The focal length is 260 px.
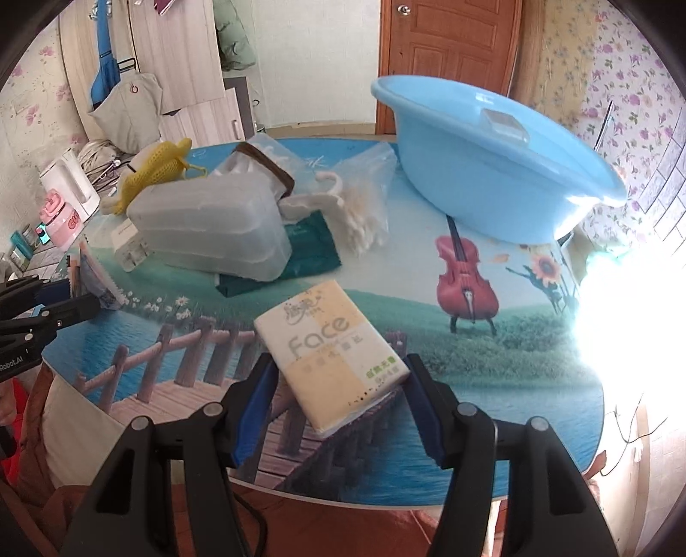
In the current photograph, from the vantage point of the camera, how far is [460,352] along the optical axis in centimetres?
13.6

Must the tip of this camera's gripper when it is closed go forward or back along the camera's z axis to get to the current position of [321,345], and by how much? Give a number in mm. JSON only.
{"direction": "back", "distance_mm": 24}

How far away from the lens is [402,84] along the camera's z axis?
0.205 m

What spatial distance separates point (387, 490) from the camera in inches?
3.74

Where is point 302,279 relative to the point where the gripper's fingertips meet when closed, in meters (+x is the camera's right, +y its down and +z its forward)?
(-0.025, -0.043, 0.036)

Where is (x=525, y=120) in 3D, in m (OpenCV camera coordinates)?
(0.230, -0.210, 0.214)

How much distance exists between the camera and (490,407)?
116 mm

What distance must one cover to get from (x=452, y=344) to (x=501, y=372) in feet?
0.117

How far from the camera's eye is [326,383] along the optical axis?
0.096 meters

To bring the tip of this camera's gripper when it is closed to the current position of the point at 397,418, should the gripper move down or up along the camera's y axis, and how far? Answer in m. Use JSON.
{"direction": "down", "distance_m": 0.027}

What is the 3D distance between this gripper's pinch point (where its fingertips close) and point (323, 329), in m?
0.029

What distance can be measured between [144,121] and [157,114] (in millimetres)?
77

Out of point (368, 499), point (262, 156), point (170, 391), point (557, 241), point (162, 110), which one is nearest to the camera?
point (368, 499)

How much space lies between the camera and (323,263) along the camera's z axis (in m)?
0.167

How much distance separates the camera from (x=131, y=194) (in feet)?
0.574

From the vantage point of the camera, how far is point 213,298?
15.8cm

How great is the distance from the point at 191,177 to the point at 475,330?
31.0cm

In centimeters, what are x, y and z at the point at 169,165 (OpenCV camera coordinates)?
(-16.7, -12.2, 19.8)

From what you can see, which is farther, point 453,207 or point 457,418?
point 453,207

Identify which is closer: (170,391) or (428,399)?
(428,399)

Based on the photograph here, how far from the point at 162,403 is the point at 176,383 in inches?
0.63

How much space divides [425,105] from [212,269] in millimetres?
275

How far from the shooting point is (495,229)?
0.570ft

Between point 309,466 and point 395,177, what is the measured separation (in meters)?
0.244

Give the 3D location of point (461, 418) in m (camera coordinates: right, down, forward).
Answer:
(0.038, 0.040, 0.068)

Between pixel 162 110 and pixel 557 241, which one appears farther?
pixel 162 110

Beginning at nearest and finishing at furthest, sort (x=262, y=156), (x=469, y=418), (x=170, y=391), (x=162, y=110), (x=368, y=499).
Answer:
(x=469, y=418) → (x=368, y=499) → (x=170, y=391) → (x=262, y=156) → (x=162, y=110)
